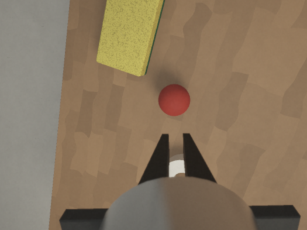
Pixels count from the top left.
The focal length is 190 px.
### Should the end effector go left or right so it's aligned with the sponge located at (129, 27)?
left

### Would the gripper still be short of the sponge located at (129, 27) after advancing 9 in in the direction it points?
nope

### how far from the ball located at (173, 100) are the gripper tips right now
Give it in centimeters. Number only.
10.4

